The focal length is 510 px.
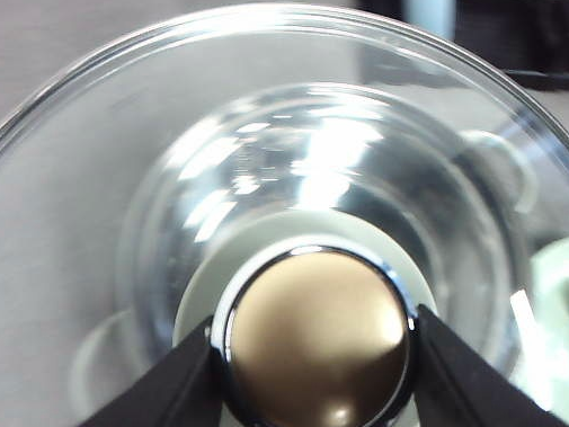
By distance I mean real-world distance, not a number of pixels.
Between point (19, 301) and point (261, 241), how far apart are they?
348 mm

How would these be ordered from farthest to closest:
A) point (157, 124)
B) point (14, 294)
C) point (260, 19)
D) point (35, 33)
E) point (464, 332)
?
point (35, 33) → point (14, 294) → point (464, 332) → point (157, 124) → point (260, 19)

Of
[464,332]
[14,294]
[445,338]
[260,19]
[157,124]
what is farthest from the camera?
[14,294]

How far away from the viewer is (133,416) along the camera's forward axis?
0.083 meters

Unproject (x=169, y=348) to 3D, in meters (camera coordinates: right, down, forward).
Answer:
(-0.053, 0.062, 0.244)

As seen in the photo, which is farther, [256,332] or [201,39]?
[201,39]

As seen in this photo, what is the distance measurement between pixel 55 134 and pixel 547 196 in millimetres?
180

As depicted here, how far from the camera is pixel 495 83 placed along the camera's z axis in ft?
0.591

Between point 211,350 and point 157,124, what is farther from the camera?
point 157,124

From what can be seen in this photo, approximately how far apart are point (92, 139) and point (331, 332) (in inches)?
5.03

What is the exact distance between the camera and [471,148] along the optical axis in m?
0.202

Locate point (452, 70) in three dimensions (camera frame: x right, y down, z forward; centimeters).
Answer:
(6.2, -5.3, 18.3)

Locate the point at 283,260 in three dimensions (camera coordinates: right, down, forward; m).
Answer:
(0.000, 0.010, 0.112)

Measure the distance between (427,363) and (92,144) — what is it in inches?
5.82

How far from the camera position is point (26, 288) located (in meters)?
0.419

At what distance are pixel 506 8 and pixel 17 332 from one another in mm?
567

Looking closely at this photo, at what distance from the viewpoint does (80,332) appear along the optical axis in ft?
1.352

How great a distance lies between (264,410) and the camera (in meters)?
0.104

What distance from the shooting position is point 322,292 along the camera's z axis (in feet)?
0.360

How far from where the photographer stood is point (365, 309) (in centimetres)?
10.9

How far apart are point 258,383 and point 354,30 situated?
13.2 cm

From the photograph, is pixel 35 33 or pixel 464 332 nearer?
pixel 464 332

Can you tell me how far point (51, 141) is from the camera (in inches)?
7.16
